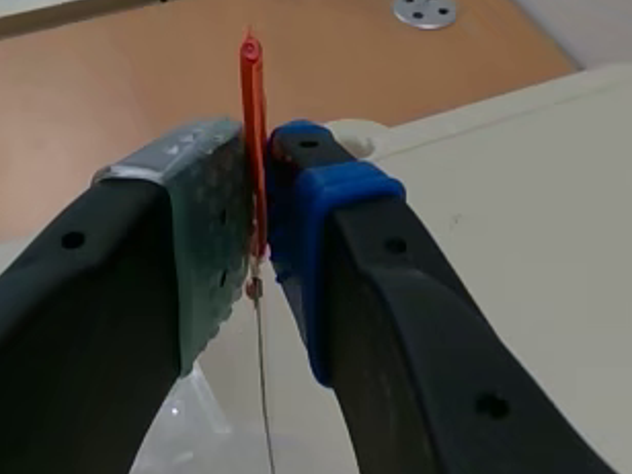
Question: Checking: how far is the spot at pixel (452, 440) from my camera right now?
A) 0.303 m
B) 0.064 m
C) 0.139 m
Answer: B

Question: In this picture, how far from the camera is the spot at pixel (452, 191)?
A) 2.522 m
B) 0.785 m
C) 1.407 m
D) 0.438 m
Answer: D

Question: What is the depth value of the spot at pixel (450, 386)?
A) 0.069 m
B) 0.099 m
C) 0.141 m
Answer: A

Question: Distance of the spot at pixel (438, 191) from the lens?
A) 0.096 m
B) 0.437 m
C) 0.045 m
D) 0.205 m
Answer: B

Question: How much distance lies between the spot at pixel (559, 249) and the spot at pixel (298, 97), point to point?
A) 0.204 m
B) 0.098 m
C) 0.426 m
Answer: C

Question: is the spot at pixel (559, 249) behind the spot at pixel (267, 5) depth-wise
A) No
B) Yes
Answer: A

